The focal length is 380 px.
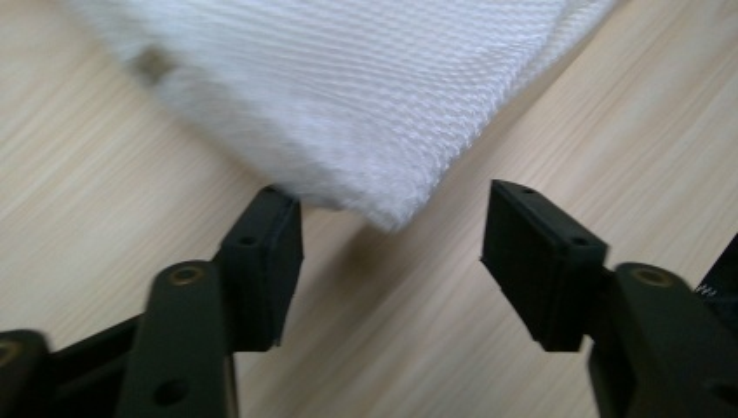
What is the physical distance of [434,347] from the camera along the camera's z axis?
0.137 m

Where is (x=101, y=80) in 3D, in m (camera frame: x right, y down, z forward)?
(-0.095, -0.045, 0.133)

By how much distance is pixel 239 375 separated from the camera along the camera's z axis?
0.127 m

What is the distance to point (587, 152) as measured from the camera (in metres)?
0.154

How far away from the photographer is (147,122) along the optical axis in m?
0.133

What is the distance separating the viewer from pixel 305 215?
0.447 ft

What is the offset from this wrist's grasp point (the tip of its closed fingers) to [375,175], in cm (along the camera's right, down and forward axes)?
(-0.8, -1.2, -0.4)

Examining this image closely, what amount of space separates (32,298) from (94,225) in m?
0.029

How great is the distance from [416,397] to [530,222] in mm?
83

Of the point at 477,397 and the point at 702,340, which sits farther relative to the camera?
the point at 477,397

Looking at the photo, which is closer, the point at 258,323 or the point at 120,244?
the point at 258,323

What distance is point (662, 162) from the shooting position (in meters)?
0.159

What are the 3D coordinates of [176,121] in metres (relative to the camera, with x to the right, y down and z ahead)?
(-0.069, -0.032, 0.135)

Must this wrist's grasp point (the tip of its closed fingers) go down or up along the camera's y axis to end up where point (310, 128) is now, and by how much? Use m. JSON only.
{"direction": "up", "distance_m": 0.026}

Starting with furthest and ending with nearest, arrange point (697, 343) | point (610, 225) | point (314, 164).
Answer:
point (610, 225) → point (314, 164) → point (697, 343)

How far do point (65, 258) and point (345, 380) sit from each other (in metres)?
0.103

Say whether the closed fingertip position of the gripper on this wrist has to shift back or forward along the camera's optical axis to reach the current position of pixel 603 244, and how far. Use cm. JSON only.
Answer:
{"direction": "back", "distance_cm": 3.8}

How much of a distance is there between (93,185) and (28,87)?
0.041m

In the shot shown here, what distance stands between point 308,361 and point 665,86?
0.613 ft

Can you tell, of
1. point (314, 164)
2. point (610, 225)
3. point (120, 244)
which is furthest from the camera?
point (610, 225)

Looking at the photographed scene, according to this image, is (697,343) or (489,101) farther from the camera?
(489,101)

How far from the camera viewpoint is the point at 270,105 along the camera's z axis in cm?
11.2

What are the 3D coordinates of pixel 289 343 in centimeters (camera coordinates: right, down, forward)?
(-2.7, 4.7, 13.0)

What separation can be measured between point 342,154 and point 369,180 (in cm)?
1.1

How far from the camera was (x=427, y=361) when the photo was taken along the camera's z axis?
136 mm

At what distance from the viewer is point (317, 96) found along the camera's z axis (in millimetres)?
116

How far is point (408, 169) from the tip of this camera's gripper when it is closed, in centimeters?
1.4
